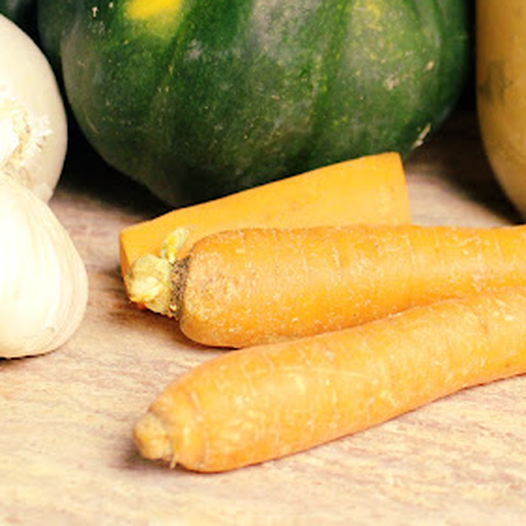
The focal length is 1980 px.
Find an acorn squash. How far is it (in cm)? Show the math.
Pixel: (246, 21)
Endpoints: (40, 2), (467, 43)
Span in the image = sqrt((467 - 40)**2 + (43 - 2)**2) = 429 px
Real span ~ 10.7 cm
Depth = focal length * real span / span in the image = 1980 * 10.7 / 429 = 49.4 cm
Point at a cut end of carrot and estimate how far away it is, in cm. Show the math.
Pixel: (281, 206)
Endpoints: (120, 244), (405, 180)
Span in the image = sqrt((405 - 120)**2 + (244 - 180)**2) = 292 px
Real span ~ 7.2 cm
Depth = focal length * real span / span in the image = 1980 * 7.2 / 292 = 48.8 cm
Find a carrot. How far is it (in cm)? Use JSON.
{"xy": [373, 274], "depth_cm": 46.3}
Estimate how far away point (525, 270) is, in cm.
47.3
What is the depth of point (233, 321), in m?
0.45
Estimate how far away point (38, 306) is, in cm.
42.7
